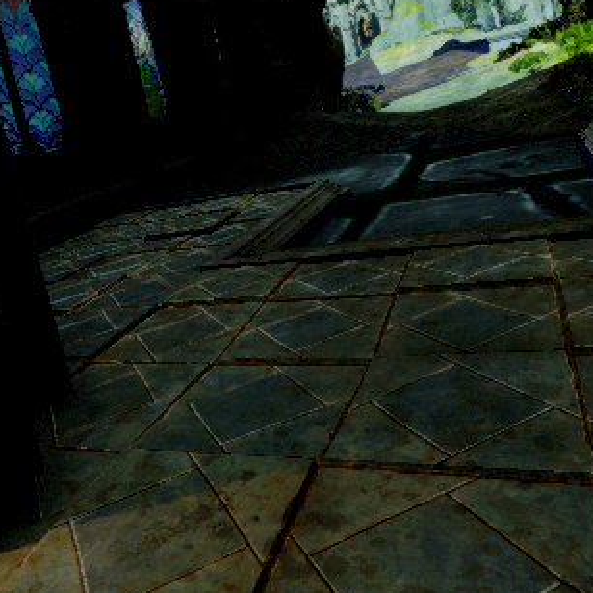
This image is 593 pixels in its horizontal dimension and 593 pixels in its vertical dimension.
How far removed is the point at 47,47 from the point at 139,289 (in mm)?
5694

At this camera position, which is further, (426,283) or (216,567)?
(426,283)

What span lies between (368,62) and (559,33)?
2858 centimetres

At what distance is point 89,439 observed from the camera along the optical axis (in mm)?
2702

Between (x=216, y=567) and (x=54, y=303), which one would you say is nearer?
(x=216, y=567)

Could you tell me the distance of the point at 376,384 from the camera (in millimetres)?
2703

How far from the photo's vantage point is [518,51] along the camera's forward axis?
18.4 meters

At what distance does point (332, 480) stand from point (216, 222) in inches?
179

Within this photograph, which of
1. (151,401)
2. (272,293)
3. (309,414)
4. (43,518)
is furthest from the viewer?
(272,293)

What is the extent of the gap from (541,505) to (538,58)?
1615 cm

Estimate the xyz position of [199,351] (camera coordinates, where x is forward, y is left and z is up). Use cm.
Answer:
(344, 56, -28)

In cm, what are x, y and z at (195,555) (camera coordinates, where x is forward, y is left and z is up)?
(190, 31, -72)

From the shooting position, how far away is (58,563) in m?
1.95

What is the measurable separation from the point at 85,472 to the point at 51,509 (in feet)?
0.69

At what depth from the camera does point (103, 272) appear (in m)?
5.57

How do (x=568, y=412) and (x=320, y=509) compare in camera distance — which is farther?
(x=568, y=412)

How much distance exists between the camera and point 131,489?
2.25m

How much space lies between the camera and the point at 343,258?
4462mm

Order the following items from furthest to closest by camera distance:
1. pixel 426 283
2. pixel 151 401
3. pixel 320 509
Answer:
pixel 426 283
pixel 151 401
pixel 320 509

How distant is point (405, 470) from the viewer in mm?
2167

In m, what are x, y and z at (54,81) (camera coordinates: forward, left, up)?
(8.51, 3.67, 3.24)

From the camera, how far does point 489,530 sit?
1.88 metres

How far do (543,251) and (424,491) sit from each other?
220 cm
